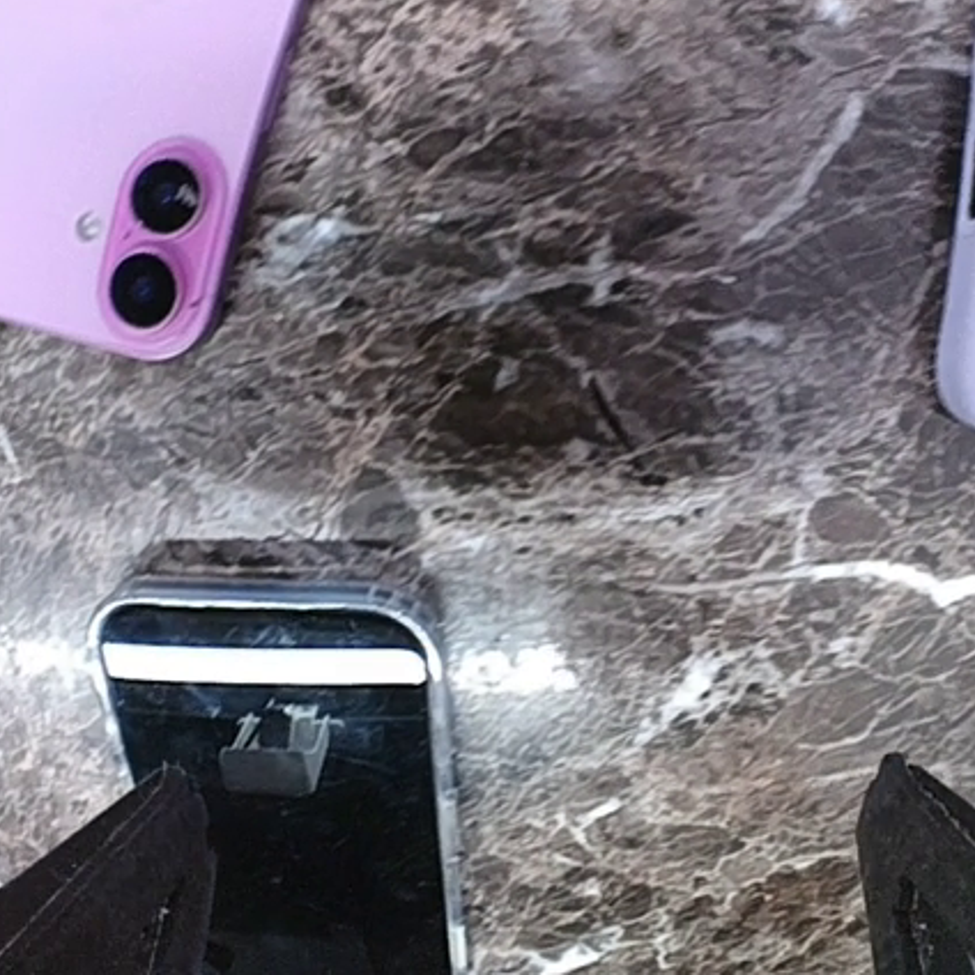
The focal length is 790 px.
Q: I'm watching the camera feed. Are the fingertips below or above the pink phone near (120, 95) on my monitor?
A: below
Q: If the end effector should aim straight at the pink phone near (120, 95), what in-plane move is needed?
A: 8 cm to the left, 9 cm up
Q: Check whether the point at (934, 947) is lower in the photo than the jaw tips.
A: yes
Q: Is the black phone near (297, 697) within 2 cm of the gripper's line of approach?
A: no
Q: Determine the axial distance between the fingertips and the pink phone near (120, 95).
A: 8 cm
